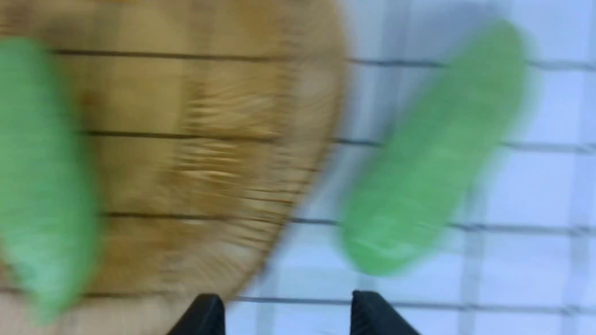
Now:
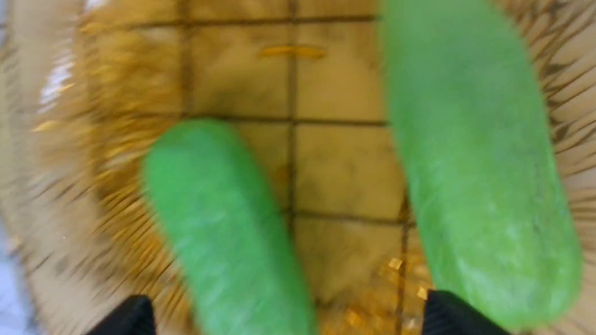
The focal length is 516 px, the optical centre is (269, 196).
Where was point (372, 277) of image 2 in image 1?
[161, 184]
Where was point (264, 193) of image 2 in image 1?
[65, 97]
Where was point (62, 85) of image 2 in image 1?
out of view
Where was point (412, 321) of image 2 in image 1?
[198, 220]
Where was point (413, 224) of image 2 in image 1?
[196, 137]
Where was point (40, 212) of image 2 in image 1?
out of view
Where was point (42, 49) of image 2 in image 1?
out of view
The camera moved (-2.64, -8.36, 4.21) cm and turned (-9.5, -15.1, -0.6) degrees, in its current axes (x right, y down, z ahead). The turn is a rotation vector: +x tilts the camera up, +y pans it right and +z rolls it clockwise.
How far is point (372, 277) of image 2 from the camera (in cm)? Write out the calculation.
In image 1: (161, 184)
Lens distortion: small
Without the rotation = (161, 184) rotated by (9.5, 15.1, 0.6) degrees = (299, 97)
Shift in y = 97 − 277 = -180 px
Pixels from centre = 97 − 196 = -99 px
Depth = (focal length × move down − pixels from centre × move ahead) / shift = (516 × (-8.36) − (-99) × 4.21) / (-180) = (-4313.76 − (-416.79)) / (-180) = -3896.97 / (-180) = 21.6 cm
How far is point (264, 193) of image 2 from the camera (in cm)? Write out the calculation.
In image 1: (65, 97)
Lens distortion: small
Without the rotation = (65, 97) rotated by (9.5, 15.1, 0.6) degrees = (207, 12)
Shift in y = 12 − 193 = -181 px
Pixels from centre = 12 − 196 = -184 px
Depth = (focal length × move down − pixels from centre × move ahead) / shift = (516 × (-8.36) − (-184) × 4.21) / (-181) = (-4313.76 − (-774.64)) / (-181) = -3539.12 / (-181) = 19.6 cm
